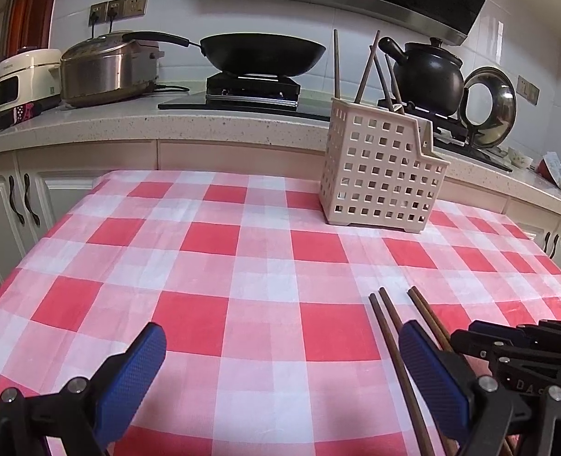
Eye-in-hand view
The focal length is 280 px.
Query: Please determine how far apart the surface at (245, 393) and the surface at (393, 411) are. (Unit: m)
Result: Best guess: 0.094m.
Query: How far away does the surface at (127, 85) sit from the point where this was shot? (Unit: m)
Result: Depth: 0.603m.
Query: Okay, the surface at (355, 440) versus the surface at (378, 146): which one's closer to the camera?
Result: The surface at (355, 440) is nearer the lens.
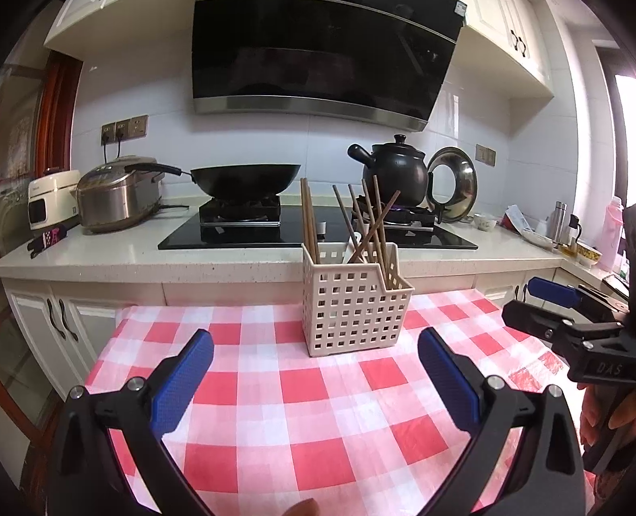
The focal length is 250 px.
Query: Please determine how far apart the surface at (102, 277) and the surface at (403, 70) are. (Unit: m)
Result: Best guess: 1.066m.
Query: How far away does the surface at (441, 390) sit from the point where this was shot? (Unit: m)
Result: Depth: 0.084m.
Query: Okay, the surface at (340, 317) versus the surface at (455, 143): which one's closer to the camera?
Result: The surface at (340, 317) is nearer the lens.
